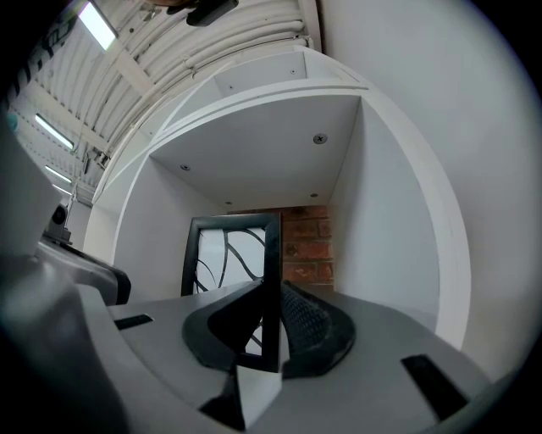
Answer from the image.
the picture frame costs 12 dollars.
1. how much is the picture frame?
the picture frame costs 12 dollars.
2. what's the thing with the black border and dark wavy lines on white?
looks like a framed picture
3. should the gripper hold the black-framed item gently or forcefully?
gently
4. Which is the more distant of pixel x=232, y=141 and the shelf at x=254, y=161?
shelf at x=254, y=161
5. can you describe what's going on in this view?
the camera is looking into a white cubby-style shelf unit, with dark gripper fingers in front. a black-framed item with dark curvy lines on white stands inside the compartment. above, there's a white ribbed ceiling with strip lights.
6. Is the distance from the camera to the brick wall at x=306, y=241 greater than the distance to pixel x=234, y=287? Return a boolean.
true
